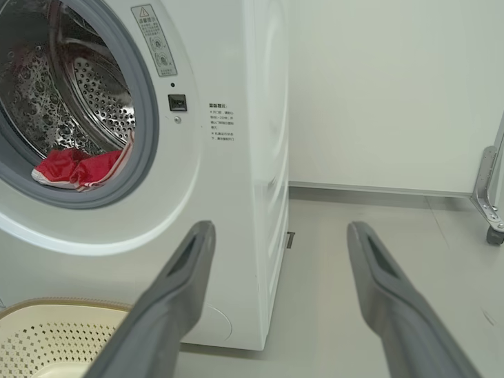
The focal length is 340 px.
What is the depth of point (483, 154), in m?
0.972
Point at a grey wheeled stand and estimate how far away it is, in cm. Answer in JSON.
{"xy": [489, 163], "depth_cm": 97.8}
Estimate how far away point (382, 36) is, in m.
0.860
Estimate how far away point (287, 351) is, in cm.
63.4
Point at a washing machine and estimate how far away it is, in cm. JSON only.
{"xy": [17, 56], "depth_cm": 62.5}
